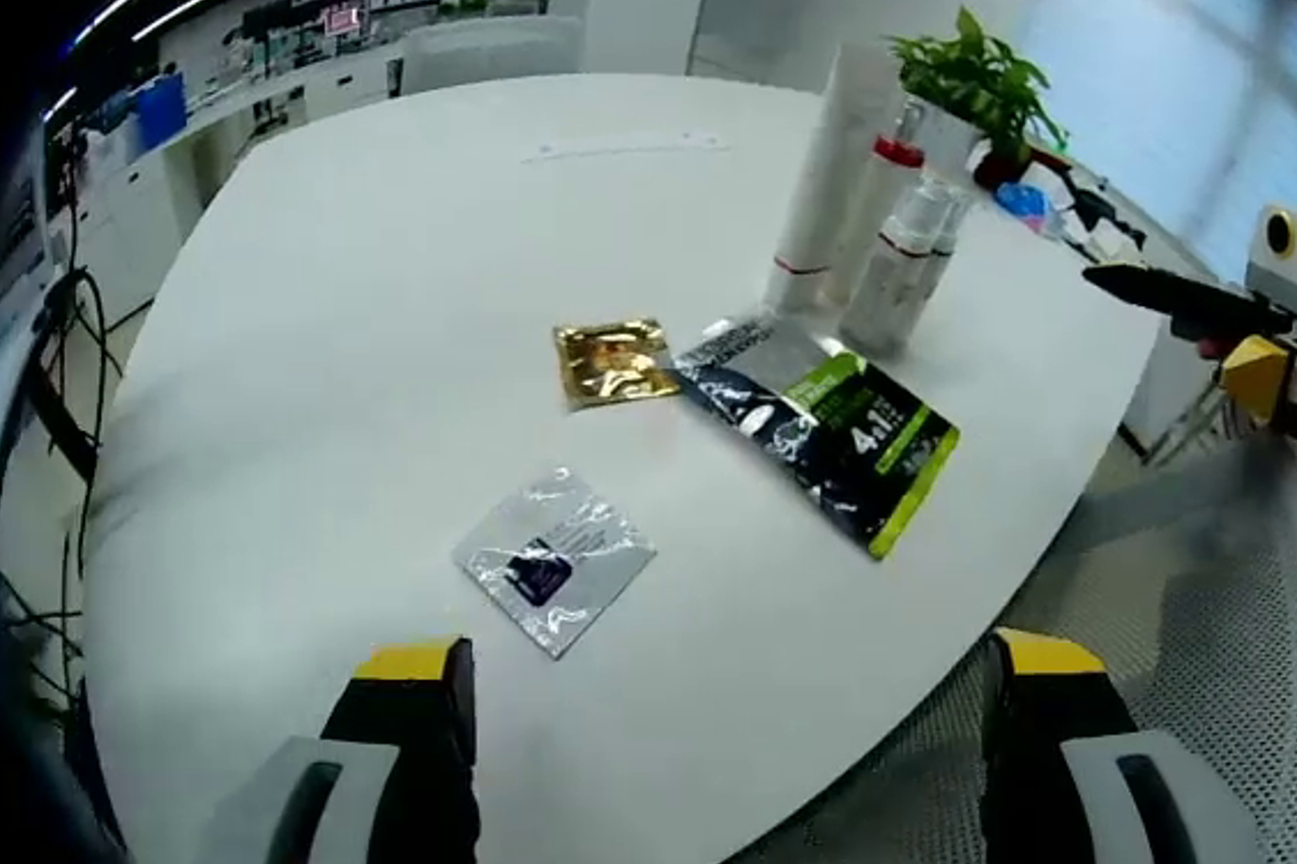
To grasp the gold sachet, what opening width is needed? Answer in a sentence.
The gold sachet is approximately 60 mm in width.
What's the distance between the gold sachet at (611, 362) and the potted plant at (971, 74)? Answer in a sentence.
The estimated distance from the potted plant at (971, 74) to the gold sachet at (611, 362) is 991 mm.
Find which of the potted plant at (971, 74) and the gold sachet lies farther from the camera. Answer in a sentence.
Of the potted plant at (971, 74) and the gold sachet, the one with the larger depth is the potted plant.
